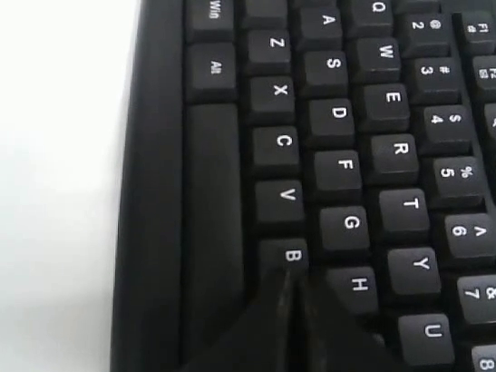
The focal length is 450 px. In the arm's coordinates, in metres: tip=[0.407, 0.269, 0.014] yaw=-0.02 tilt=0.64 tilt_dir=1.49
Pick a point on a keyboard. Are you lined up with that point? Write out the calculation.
Keyboard: pixel (359, 144)
Spot straight below the gripper: (293, 325)
Error right in the picture ≈ 0.022 m
Error up in the picture ≈ 0.057 m
Picture right, in the arm's axes = (cos(yaw), sin(yaw)) = (cos(-0.02), sin(-0.02)) = (1.000, -0.020)
Picture up, in the arm's axes = (-sin(yaw), cos(yaw)) = (0.020, 1.000)
Move = error right · picture right + error up · picture up = 0.022 · (1.000, -0.020) + 0.057 · (0.020, 1.000) = (0.023, 0.057) m
Target = tip + move = (0.407, 0.269) + (0.023, 0.057) = (0.430, 0.326) m
Length of the move = √(0.023² + 0.057²) = 0.061 m
Lined up (within 0.02 m)? 0.061 ≥ 0.02, so no
